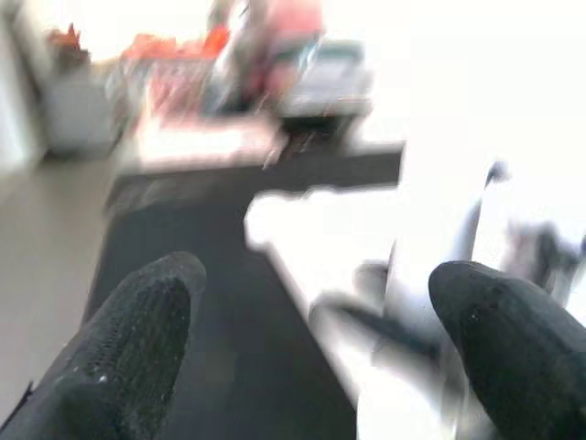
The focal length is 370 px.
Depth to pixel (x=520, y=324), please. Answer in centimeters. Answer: 6.9cm
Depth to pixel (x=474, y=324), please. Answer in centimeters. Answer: 8.1cm
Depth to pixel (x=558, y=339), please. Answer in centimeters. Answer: 6.3cm
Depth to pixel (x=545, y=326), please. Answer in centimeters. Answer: 6.6cm
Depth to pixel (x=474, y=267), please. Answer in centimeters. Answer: 9.2cm
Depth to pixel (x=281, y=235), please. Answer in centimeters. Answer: 45.8cm
